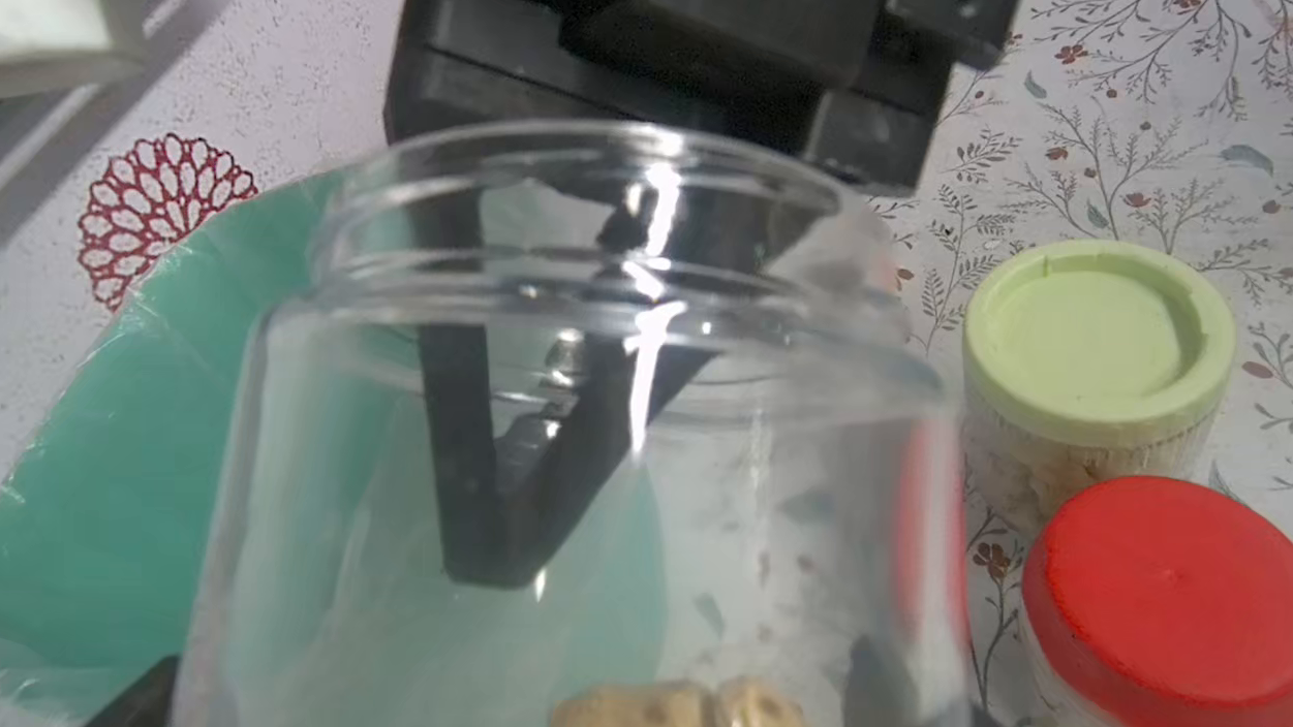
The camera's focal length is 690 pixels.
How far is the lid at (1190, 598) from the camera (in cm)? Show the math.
Physical size ≈ 7.6 cm
Edge pixels: (1111, 718), (1250, 509)
Size in the image = sqrt((1250 - 1111)^2 + (718 - 509)^2) = 251 px
Distance = focal length * physical size / size in the image = 690 * 7.6 / 251 = 20.9 cm
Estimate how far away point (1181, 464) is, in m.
0.246
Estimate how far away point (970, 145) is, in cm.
49.2
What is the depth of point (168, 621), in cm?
28.1
